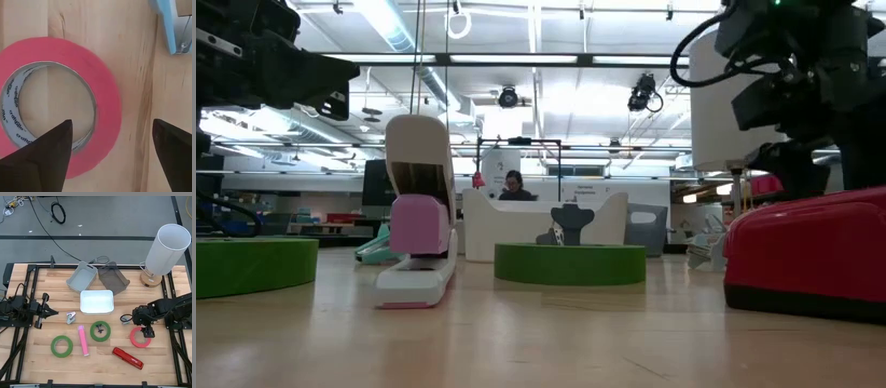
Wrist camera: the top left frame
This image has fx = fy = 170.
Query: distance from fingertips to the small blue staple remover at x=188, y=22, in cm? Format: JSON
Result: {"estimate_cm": 9.0}
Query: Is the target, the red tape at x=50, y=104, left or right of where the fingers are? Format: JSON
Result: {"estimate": "left"}
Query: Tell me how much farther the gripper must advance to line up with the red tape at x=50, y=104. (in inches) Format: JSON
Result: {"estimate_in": 2.1}
